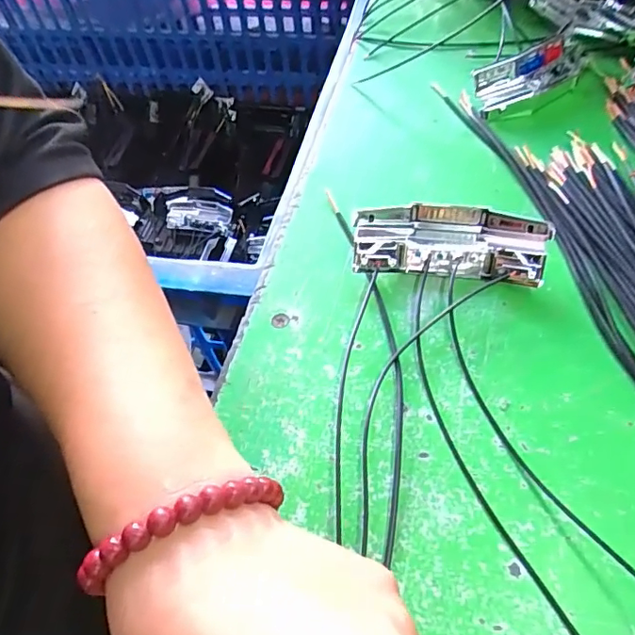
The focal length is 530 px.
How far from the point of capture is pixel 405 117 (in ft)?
1.211

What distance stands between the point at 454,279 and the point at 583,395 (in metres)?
0.084

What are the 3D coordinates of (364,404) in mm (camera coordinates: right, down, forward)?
(22, 40, 244)

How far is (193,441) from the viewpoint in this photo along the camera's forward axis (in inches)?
6.87

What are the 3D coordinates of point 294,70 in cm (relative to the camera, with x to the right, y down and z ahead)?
(-4.1, -44.1, 93.8)

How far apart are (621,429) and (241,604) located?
0.179 meters

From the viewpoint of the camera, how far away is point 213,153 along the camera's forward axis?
3.055ft

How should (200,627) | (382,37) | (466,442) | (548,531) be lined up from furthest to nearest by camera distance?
(382,37) → (466,442) → (548,531) → (200,627)

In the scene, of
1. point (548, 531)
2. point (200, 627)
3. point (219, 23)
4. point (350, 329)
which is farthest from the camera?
point (219, 23)

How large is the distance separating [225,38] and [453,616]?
0.952 meters

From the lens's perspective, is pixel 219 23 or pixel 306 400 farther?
pixel 219 23

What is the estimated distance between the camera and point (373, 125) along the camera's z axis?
14.29 inches

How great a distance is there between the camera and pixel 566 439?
0.228 metres

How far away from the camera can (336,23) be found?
0.843m

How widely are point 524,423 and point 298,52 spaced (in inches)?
32.84

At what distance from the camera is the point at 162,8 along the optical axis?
0.865 metres

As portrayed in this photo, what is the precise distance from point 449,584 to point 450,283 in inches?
5.71

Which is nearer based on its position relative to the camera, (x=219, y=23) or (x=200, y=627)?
(x=200, y=627)

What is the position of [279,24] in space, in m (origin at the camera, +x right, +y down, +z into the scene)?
(-0.064, -0.494, 0.886)

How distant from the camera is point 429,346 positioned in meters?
0.259

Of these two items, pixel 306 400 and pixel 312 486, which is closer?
pixel 312 486

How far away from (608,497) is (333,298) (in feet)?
0.501

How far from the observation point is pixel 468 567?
0.665 ft
